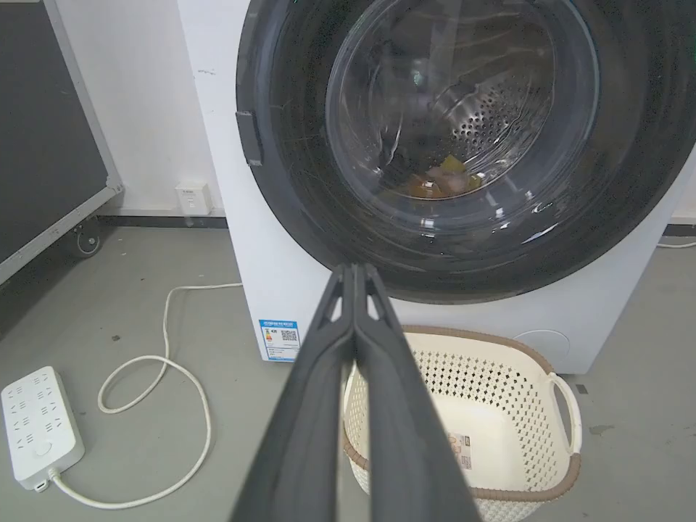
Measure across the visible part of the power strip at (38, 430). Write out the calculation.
True size ≈ 11.0 cm
Edge pixels: (8, 441), (73, 418)
Size in pixels = √((73 − 8)² + (441 − 418)²) = 69 px
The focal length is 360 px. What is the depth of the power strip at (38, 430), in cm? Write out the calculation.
Depth = focal length × true size / size in pixels = 360 × 11.0 / 69 = 57.4 cm
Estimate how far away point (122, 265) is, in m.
1.042
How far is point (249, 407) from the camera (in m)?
0.647
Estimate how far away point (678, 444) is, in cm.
56.6
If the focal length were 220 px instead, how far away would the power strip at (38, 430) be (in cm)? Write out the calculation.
Depth = focal length × true size / size in pixels = 220 × 11.0 / 69 = 35.1 cm
